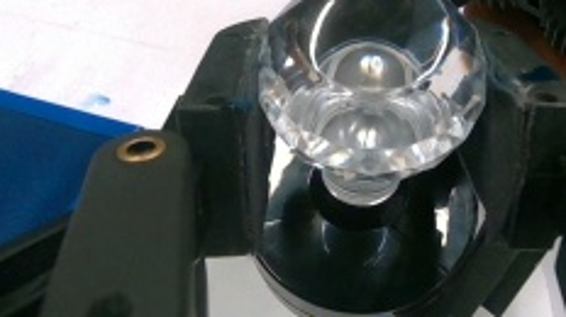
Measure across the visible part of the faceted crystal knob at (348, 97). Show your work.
True size ~ 3.2 cm
Edges: (293, 147), (450, 5)
Apparent size = sqrt((450 - 293)**2 + (147 - 5)**2) = 212 px
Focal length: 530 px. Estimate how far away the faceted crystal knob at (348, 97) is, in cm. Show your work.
Distance = focal length * true size / apparent size = 530 * 3.2 / 212 = 8.0 cm
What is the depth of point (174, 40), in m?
0.30
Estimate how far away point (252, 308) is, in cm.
19.6
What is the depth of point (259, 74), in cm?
8.5
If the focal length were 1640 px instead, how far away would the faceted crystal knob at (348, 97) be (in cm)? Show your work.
Distance = focal length * true size / apparent size = 1640 * 3.2 / 212 = 24.8 cm
